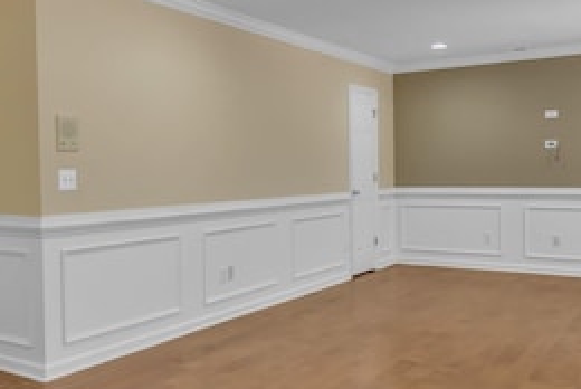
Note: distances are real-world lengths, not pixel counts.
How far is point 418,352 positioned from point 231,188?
204 centimetres

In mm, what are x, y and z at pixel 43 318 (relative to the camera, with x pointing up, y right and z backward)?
(-740, -1479, -3775)

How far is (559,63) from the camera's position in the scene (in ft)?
23.2

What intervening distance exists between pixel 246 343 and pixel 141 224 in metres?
1.12

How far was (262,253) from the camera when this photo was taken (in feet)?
18.5

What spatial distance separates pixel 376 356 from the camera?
417cm

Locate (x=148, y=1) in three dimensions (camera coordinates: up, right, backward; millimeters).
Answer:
(1386, -1018, -4503)

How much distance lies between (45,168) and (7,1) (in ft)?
3.50

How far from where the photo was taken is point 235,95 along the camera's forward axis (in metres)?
5.35

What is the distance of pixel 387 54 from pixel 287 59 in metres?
1.79

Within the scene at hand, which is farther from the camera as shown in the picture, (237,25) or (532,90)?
(532,90)

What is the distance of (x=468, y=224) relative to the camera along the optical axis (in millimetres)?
7621

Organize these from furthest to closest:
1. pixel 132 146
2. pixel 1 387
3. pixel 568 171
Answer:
pixel 568 171
pixel 132 146
pixel 1 387

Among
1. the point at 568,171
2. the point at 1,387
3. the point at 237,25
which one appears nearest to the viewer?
the point at 1,387

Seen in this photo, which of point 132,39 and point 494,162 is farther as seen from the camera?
point 494,162

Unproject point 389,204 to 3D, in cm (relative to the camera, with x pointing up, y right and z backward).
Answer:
(-12, 125, -797)

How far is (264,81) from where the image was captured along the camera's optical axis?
5.72 m

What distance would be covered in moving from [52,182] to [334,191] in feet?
11.5

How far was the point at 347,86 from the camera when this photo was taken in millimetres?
7080

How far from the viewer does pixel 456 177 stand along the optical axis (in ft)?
25.2

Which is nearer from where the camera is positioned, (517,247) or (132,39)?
(132,39)

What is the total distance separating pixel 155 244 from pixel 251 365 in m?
1.14

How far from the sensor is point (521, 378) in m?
3.69
